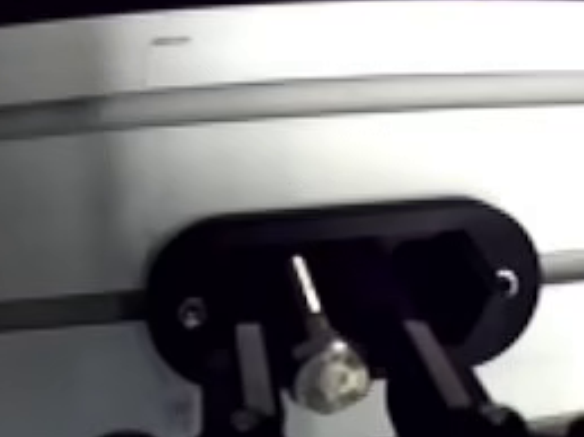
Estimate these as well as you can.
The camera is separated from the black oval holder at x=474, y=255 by 22.2 cm.
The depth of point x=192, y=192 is 21.6 cm.
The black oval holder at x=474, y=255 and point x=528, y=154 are 3.3 cm apart.
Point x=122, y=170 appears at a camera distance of 21.2 cm.
